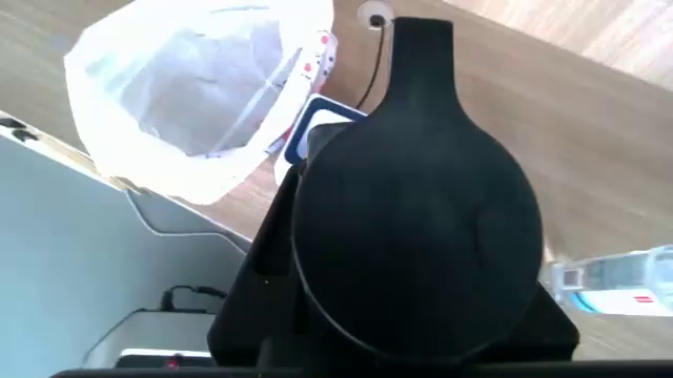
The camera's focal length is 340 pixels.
Could you estimate how far point column 23, row 299 is from the camera? Use a full sentence.
The image puts point column 23, row 299 at a depth of 93.1 centimetres.
Depth estimate for point column 290, row 15, please. Use a full sentence.
The z-distance from the camera to point column 290, row 15 is 45.6 centimetres.
Tell me the distance from the camera to point column 656, row 336. Use a full sentence.
The distance from the camera to point column 656, row 336 comes out to 41.4 centimetres.
Point column 58, row 190 is how far from the camera? Use a full sentence.
Point column 58, row 190 appears at a camera distance of 101.3 centimetres.
What's the distance to point column 65, row 287 from the camera position? Use a full sentence.
In this image, the depth of point column 65, row 287 is roughly 94.2 centimetres.
Which one is closer to the lens, point column 19, row 179 or point column 45, row 25, in this image? Use a full sentence.
Depth-wise, of point column 19, row 179 and point column 45, row 25, the nearer is point column 45, row 25.
